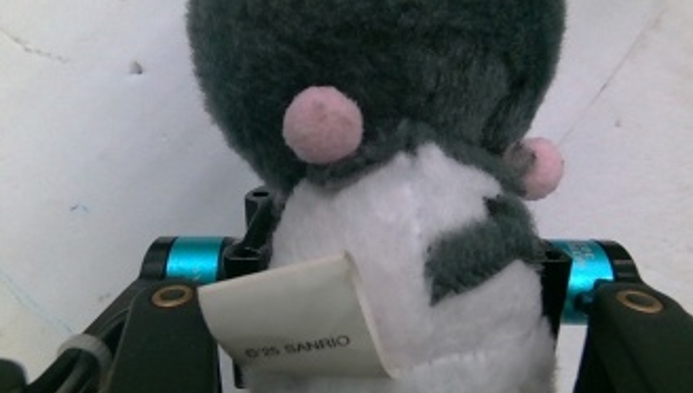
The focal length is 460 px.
Query: please estimate depth for pixel (607, 151)
(Unit: millimetres)
Result: 190 mm.
Query: What's the camera's distance to pixel (594, 225), in millimetres?
Result: 184 mm.
Query: Could you estimate how far pixel (653, 248) is from the camera, in millimetres?
Result: 184 mm.
Query: Distance of pixel (11, 41) from the lens, in millimetres?
Result: 178 mm.
Query: pixel (227, 322) vs pixel (161, 144), which is further away
Result: Pixel (161, 144).
